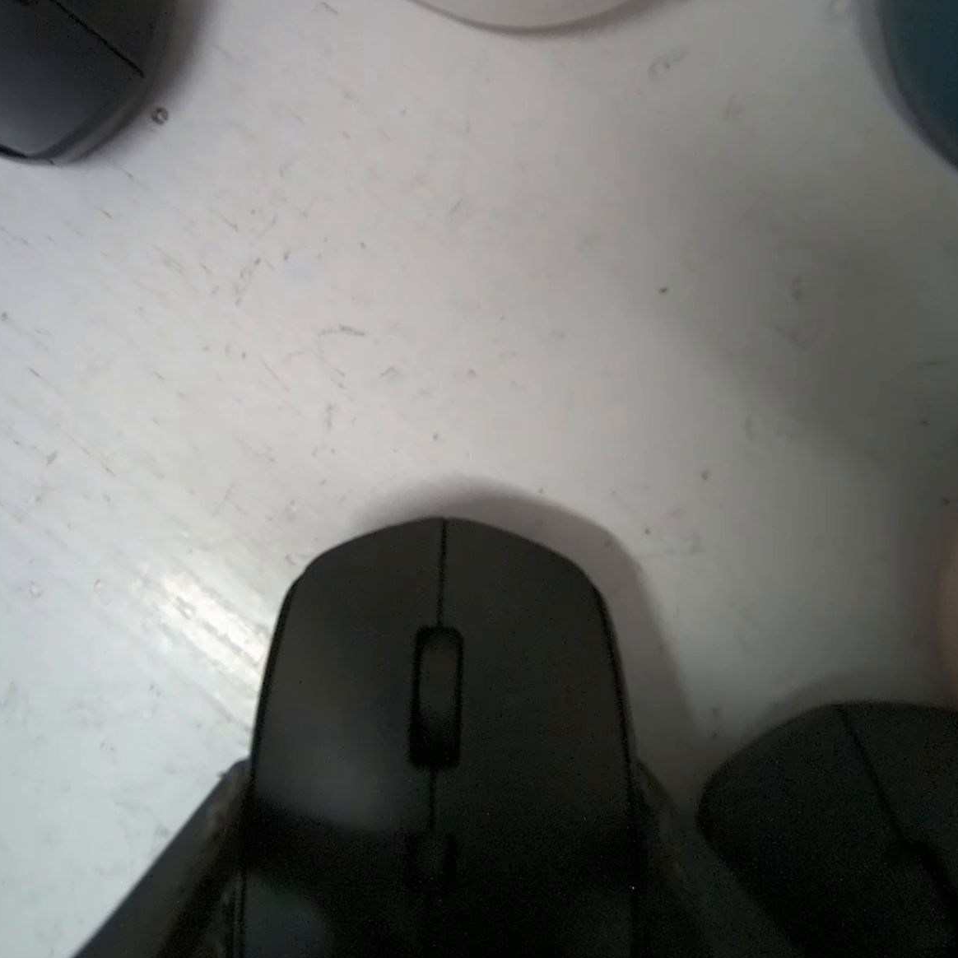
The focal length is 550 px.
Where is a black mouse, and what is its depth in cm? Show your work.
Pixel: (439, 834)
Edge pixels: (253, 745), (631, 745)
Size in pixels = 631 − 253 = 378 px
True size ≈ 5.4 cm
Distance from the camera = focal length × true size / size in pixels = 550 × 5.4 / 378 = 7.9 cm
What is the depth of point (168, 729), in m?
0.10
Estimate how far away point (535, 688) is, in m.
0.08
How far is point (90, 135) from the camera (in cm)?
10.0
